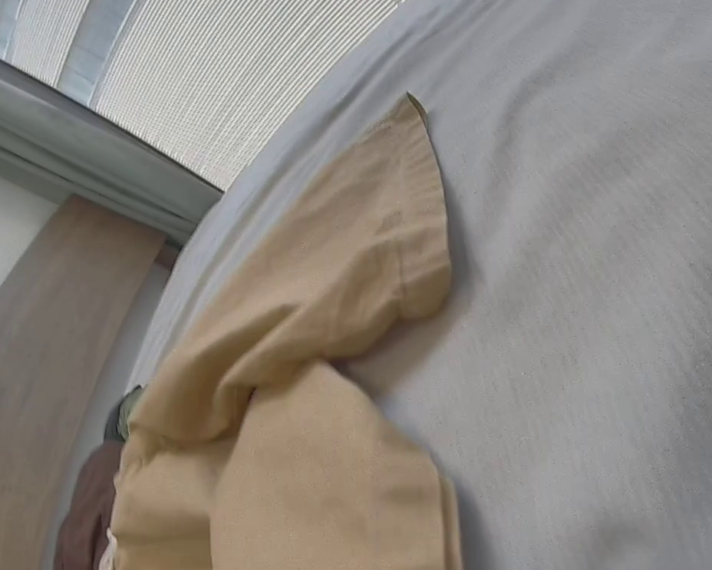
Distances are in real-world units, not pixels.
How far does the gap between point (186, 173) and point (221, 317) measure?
50.42 inches

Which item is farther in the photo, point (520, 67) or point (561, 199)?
point (520, 67)

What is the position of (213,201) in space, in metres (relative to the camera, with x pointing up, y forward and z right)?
(0.303, 1.394, -0.492)

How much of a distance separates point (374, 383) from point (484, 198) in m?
0.10

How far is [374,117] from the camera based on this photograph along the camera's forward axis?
0.40m

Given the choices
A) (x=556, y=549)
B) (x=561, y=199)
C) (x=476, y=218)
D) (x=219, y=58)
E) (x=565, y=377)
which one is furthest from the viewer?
(x=219, y=58)

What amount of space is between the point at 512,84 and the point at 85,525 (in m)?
0.67

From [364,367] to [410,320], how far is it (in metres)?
0.03

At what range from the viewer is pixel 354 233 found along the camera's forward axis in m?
0.23

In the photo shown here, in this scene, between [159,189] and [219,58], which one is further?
[159,189]

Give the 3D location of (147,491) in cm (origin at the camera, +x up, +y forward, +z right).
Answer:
(-12.3, 21.5, -13.7)

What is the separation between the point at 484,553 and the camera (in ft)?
0.29

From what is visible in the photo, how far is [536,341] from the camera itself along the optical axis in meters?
0.12

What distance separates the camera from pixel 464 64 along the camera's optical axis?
0.30 meters

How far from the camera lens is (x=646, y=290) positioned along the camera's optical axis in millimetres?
96

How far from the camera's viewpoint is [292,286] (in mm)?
219

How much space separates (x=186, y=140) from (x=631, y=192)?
4.834 feet

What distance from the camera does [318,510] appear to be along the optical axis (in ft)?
0.39

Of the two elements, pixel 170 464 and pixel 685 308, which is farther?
pixel 170 464

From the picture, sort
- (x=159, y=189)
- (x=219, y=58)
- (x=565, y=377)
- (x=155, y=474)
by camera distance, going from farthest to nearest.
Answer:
(x=159, y=189), (x=219, y=58), (x=155, y=474), (x=565, y=377)

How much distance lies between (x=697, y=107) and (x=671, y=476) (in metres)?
0.13

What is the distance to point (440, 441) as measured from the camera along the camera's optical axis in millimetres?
125

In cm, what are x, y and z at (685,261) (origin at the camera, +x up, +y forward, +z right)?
(1.2, 9.0, 8.9)
